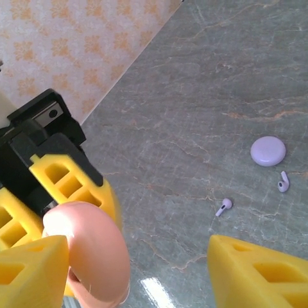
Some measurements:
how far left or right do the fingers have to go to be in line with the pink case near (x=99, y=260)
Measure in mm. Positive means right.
-16
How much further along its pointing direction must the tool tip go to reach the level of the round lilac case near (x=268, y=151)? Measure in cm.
27.5
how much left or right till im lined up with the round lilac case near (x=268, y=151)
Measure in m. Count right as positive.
0.200
